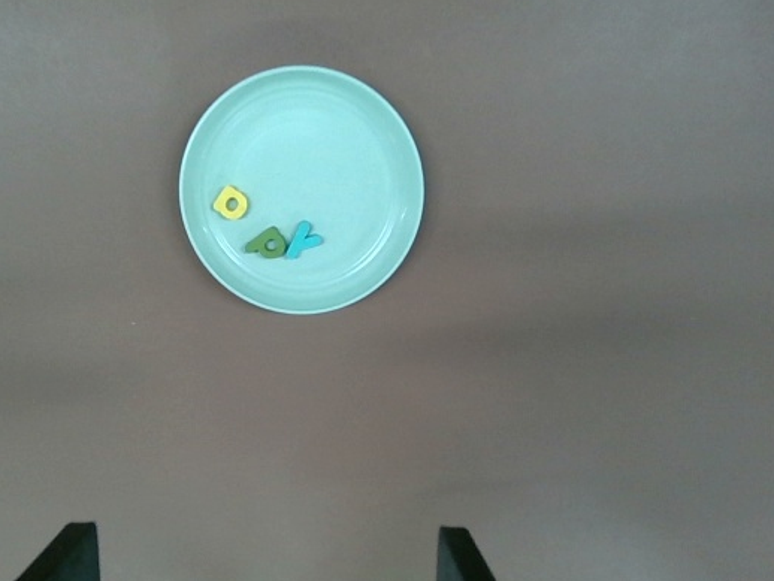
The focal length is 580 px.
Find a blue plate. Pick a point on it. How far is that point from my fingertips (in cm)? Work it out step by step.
Where the fingertips would meet: at (273, 539), depth ≈ 16.4 cm
Blue plate: at (319, 154), depth ≈ 47.5 cm
Forward = object depth - fingertip depth = 47.5 - 16.4 = 31.1 cm
Right of the fingertips ≈ 1.7 cm
Down from the fingertips ≈ -20.4 cm
Total distance = √(forward² + right² + down²) = √(31.1² + 1.7² + (-20.4)²) = 37.2 cm
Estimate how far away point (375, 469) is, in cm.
58.6
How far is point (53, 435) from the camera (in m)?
0.571
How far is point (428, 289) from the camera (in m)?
0.520
